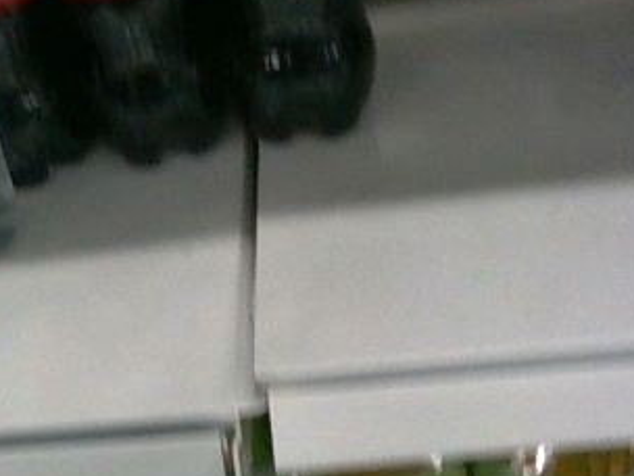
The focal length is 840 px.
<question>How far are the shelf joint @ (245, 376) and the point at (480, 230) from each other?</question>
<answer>Roughly 4.6 in.</answer>
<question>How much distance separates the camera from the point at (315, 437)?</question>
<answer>Roughly 11.9 in.</answer>
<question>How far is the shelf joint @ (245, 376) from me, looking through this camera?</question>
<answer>Roughly 12.5 in.</answer>
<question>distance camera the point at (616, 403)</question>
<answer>Roughly 11.9 in.</answer>
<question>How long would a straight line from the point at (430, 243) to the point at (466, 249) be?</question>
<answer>Roughly 0.6 in.</answer>
